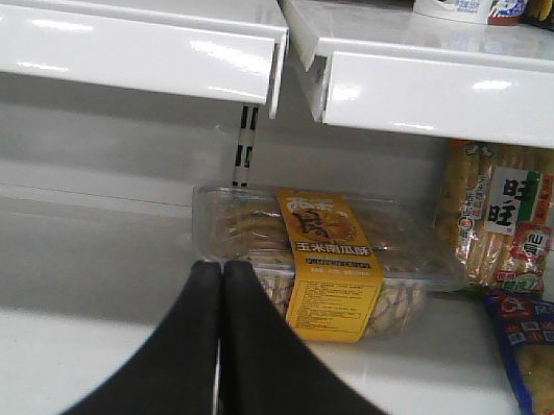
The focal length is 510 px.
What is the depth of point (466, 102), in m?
0.201
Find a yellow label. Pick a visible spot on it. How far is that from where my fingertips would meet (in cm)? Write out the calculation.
Where the fingertips would meet: at (224, 298), depth ≈ 12.0 cm
Yellow label: at (339, 270), depth ≈ 42.5 cm
Ahead = object depth − fingertip depth = 42.5 − 12.0 = 30.5 cm
Right of the fingertips ≈ 9.5 cm
Down from the fingertips ≈ 5.3 cm
Straight-line distance = √(ahead² + right² + down²) = √(30.5² + 9.5² + 5.3²) = 32.4 cm
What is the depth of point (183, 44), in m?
0.221
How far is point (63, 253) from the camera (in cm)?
56.5
